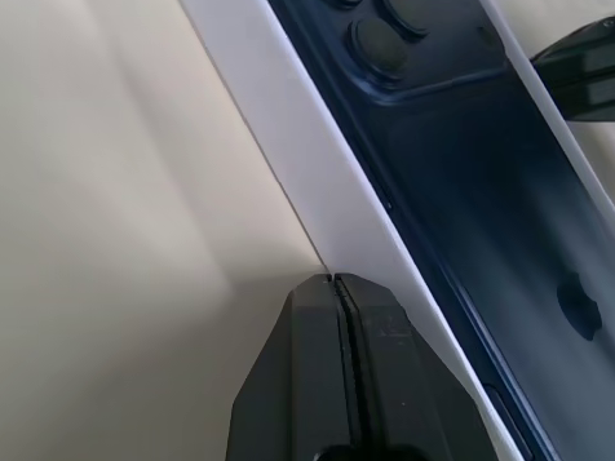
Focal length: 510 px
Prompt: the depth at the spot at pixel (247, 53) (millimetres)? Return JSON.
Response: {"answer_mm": 102}

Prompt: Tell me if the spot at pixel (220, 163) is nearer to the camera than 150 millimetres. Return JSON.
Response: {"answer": true}

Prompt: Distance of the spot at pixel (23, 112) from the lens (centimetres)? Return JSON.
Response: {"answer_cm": 8.7}

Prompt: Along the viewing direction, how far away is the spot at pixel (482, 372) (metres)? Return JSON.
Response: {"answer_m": 0.094}

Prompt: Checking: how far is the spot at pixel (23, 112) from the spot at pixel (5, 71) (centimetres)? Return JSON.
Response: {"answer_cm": 0.8}

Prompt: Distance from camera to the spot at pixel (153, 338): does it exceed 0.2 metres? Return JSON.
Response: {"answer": false}

